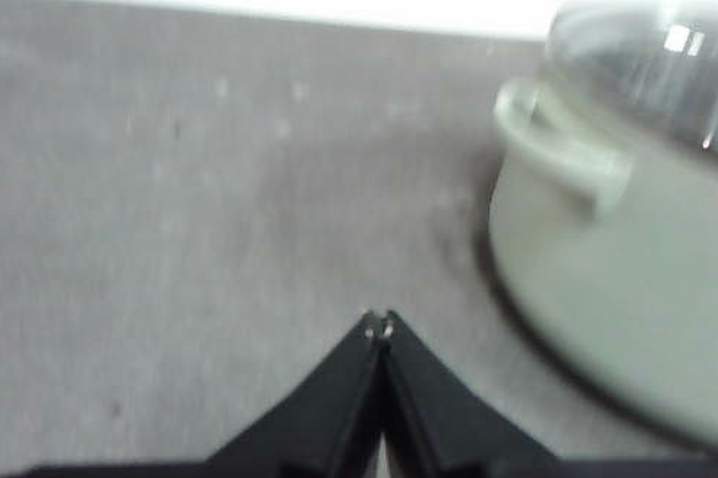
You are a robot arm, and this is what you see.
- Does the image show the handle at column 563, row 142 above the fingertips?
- yes
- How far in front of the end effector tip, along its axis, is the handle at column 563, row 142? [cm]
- 17.0 centimetres
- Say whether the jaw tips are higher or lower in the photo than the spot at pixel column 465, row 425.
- higher
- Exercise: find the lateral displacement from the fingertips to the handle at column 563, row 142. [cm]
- 8.1 centimetres right
